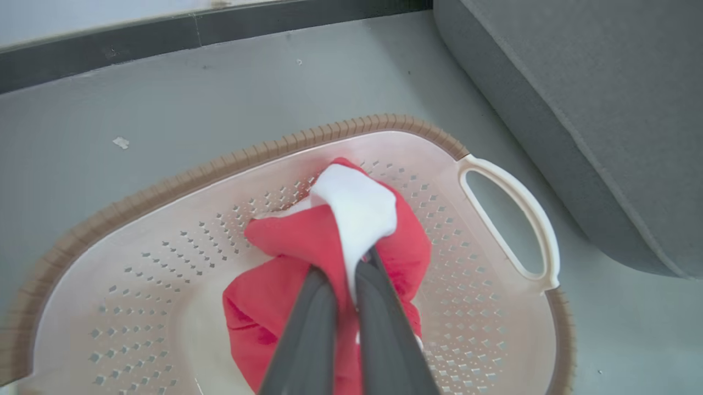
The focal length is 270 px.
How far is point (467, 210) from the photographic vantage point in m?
0.214

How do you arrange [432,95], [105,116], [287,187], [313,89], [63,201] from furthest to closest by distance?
1. [432,95]
2. [313,89]
3. [105,116]
4. [63,201]
5. [287,187]

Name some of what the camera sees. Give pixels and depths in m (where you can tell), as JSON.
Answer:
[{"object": "grey sofa", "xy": [582, 103], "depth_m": 0.294}, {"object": "basket", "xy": [165, 186]}, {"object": "red clothing", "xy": [274, 299]}]

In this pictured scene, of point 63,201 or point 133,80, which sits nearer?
point 63,201

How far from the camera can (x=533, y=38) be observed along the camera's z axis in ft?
1.001

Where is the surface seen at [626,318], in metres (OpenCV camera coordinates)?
(0.403, 0.185, 0.373)

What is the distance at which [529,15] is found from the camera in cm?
29.9

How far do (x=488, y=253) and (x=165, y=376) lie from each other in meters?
0.276

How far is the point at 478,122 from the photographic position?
45.1cm

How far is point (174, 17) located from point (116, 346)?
35.1cm

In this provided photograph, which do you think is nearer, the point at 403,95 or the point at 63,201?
the point at 63,201

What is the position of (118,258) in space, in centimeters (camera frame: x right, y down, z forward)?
(-14.4, 4.1, 16.1)

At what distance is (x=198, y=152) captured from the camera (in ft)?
1.004

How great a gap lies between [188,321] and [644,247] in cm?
49.8

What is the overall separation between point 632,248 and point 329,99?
43.2cm

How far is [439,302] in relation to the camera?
0.844 feet

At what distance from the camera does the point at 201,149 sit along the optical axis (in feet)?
1.011

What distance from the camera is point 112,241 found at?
14.8cm
